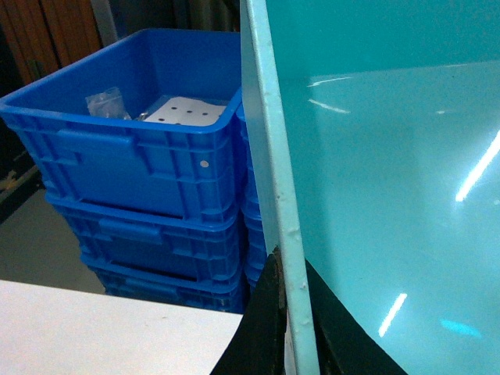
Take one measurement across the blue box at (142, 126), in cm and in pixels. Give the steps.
Actual size ≈ 32.2 cm
Edge pixels: (9, 126), (239, 126)
Size in the image = 239 - 9 = 230 px
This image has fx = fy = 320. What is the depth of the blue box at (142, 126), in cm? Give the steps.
Distance from the camera = focal length * actual size / size in the image = 320 * 32.2 / 230 = 44.8 cm
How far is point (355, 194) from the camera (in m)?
0.17
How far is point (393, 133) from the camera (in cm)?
17.9
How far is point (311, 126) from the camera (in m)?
0.17
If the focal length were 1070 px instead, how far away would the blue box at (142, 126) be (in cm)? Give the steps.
Distance from the camera = focal length * actual size / size in the image = 1070 * 32.2 / 230 = 149.8 cm
